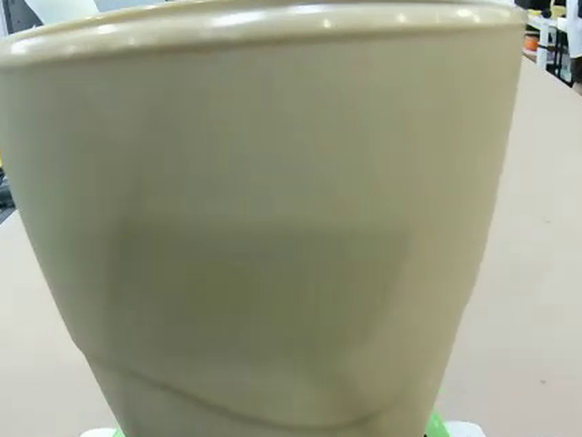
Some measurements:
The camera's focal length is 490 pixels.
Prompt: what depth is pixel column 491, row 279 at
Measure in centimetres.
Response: 25.9 cm

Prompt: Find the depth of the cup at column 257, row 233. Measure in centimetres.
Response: 5.3 cm

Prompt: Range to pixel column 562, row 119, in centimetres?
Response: 49.0 cm

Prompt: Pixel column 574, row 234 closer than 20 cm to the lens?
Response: no

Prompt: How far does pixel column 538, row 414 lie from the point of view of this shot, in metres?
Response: 0.177 m

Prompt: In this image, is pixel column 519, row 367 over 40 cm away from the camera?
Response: no

